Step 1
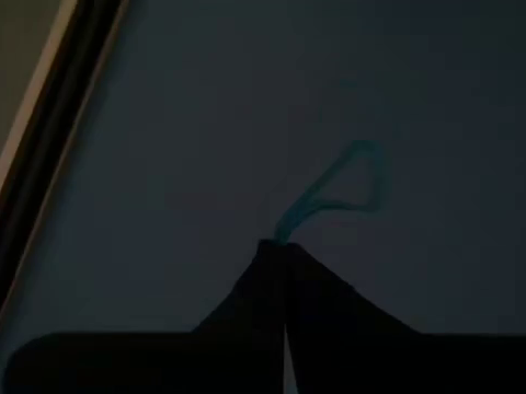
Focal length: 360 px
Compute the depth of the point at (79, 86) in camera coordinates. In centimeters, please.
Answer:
Around 26.0 cm
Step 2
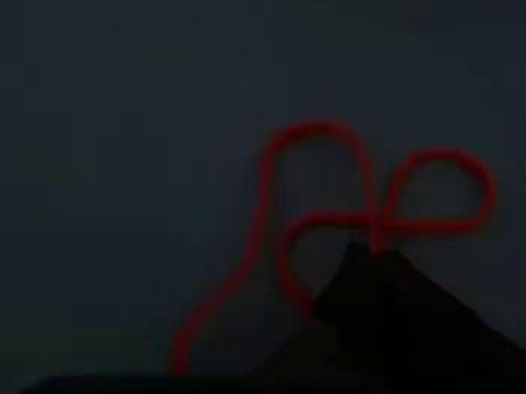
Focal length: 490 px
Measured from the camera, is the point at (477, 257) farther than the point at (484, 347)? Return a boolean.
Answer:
True
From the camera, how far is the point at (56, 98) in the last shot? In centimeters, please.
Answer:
Around 12.4 cm
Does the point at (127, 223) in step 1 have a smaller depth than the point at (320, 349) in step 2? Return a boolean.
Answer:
False
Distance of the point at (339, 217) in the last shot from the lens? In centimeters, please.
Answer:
Around 11.0 cm
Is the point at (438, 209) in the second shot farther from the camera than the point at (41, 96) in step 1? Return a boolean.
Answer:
False
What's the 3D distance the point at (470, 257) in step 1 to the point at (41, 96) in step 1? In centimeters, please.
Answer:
Around 33.8 cm
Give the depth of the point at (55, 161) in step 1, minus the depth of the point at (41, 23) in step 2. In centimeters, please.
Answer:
12.8 cm
